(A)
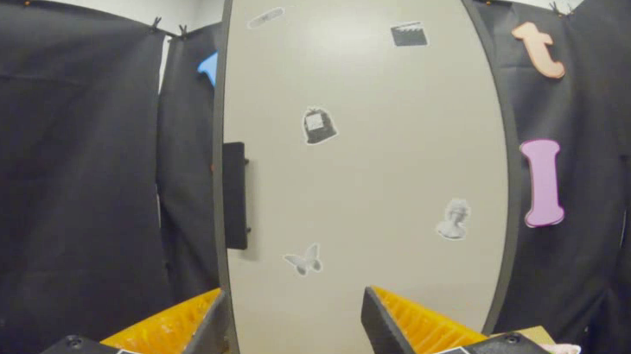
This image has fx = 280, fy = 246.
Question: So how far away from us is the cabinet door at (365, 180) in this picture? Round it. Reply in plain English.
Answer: The cabinet door at (365, 180) lies at roughly 33 cm from the camera.

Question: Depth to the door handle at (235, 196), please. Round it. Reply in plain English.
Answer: The range from the camera to the door handle at (235, 196) is 34 cm.

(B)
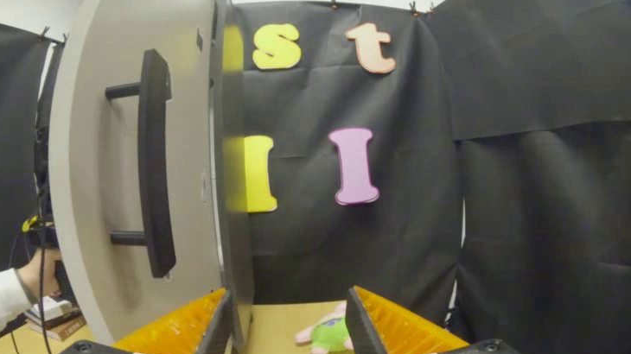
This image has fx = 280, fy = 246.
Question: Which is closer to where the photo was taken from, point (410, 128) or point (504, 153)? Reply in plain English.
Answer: Between point (504, 153) and point (410, 128), the nearer to the camera turns out to be point (504, 153).

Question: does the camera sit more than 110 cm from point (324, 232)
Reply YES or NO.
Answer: NO.

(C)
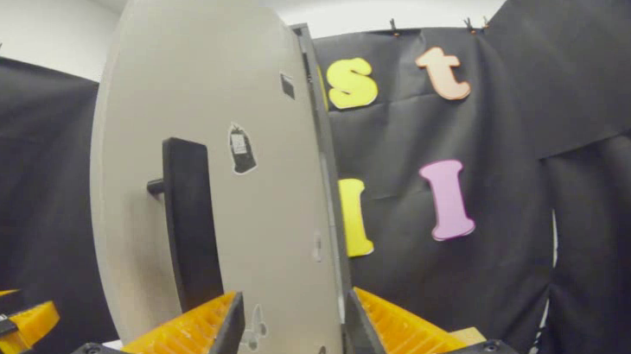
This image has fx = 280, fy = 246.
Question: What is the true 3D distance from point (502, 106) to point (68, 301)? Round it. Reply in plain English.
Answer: The distance of point (502, 106) from point (68, 301) is about 105 cm.

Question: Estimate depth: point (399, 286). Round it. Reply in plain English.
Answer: From where the picture was taken, point (399, 286) is about 42 cm away.

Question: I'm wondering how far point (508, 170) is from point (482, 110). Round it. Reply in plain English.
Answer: As the crow flies, point (482, 110) to point (508, 170) is 13 cm.

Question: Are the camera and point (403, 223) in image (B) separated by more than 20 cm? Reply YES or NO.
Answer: YES.

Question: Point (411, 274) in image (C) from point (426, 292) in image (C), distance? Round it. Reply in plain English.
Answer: Point (426, 292) in image (C) lies at a distance from point (411, 274) in image (C) of about 5 cm.

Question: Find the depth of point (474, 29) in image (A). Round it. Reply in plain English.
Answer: From the lens, point (474, 29) in image (A) is about 29 cm away.

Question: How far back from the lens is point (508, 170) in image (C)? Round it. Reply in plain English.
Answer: Seen from the camera, point (508, 170) in image (C) lies at a depth of 42 cm.

